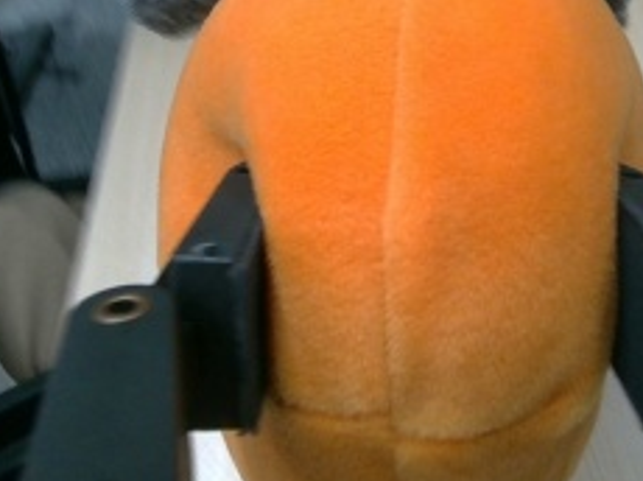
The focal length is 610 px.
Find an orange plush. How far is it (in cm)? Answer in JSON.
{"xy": [409, 76], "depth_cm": 7.4}
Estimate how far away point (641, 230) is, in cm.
7.8
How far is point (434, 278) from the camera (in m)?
0.07
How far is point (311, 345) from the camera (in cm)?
7.4
